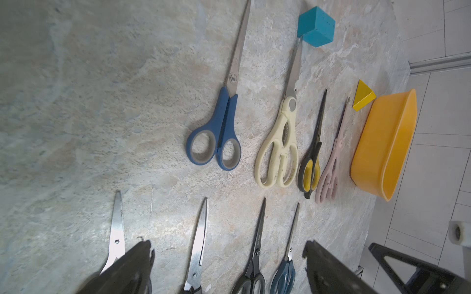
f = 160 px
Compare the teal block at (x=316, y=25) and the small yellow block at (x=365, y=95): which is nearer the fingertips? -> teal block
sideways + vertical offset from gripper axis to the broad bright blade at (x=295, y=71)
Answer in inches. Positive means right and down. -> (3.5, -3.2)
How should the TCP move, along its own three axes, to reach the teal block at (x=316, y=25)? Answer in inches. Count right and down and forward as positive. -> (4.3, -5.1, 7.4)
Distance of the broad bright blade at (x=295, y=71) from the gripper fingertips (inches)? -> 8.7
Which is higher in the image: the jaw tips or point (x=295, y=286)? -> the jaw tips
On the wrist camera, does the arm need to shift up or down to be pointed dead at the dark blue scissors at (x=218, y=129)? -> up
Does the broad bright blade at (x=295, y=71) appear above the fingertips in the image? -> yes
